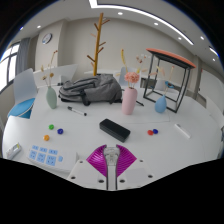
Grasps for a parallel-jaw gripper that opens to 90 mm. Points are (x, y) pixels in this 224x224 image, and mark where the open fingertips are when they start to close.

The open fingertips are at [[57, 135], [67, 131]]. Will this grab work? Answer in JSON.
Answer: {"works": false, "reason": "slips"}

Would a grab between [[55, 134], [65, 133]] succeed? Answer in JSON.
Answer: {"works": false, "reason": "slips"}

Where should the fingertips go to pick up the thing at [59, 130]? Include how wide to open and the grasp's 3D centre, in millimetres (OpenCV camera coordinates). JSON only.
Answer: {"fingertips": [[55, 134], [65, 130]], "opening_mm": 53, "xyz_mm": [-229, 91, 333]}

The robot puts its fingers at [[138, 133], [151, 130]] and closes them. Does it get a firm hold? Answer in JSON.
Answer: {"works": false, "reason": "slips"}

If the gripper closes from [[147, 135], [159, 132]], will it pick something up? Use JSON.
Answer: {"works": false, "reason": "slips"}

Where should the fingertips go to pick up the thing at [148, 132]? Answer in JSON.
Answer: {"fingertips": [[145, 133], [158, 131]]}

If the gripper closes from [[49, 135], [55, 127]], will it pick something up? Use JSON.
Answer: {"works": false, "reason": "misses"}

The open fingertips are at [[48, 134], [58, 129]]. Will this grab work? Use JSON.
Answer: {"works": false, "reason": "misses"}

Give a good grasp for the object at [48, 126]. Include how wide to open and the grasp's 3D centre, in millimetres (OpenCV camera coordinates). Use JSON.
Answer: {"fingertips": [[47, 129], [56, 125]], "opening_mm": 55, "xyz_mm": [-294, 77, 344]}

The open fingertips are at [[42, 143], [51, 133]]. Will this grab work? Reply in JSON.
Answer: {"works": true}

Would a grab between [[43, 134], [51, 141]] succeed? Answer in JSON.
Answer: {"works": true}

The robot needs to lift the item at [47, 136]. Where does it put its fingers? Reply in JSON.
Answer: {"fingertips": [[42, 141], [51, 135]]}

